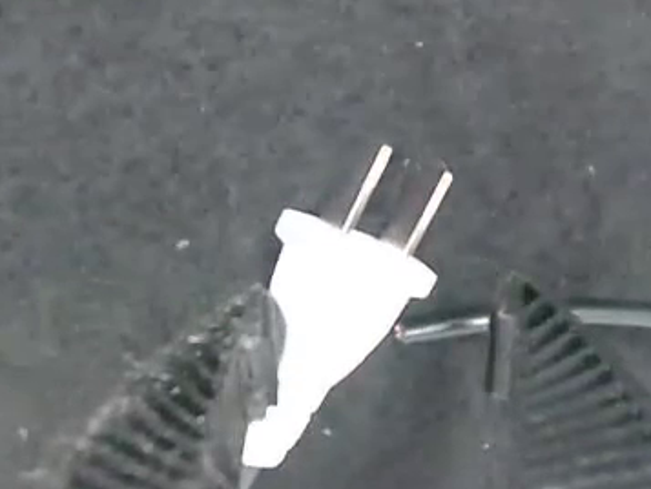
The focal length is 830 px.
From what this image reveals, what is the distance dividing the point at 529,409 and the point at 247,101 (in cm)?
5.6

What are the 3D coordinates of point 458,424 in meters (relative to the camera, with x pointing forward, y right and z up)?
(0.143, 0.023, -0.031)

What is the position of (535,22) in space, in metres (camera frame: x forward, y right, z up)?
(0.126, 0.033, 0.034)

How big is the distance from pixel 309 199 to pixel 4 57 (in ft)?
0.148

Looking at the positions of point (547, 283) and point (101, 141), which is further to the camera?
point (547, 283)

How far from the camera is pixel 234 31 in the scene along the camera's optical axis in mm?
113

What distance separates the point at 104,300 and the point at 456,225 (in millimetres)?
55

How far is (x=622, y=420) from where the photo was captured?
0.097m

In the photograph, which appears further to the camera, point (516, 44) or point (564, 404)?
point (516, 44)

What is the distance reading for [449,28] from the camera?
0.122 metres

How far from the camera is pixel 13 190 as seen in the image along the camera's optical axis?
11.0cm

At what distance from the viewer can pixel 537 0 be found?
12.5 centimetres

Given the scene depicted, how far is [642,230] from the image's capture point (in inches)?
5.66

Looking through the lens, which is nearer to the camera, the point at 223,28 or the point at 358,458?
the point at 223,28

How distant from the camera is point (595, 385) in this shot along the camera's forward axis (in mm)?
102

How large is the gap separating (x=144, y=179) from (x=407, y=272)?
40mm

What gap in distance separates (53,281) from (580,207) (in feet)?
0.276

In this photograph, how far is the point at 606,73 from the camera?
13.2 cm

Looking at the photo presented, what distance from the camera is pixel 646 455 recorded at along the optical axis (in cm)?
9.3

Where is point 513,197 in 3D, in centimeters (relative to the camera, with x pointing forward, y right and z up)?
(13.4, 3.1, 0.8)

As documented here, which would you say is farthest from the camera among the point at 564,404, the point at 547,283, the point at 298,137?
the point at 547,283

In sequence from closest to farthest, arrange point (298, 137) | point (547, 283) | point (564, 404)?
point (564, 404) → point (298, 137) → point (547, 283)
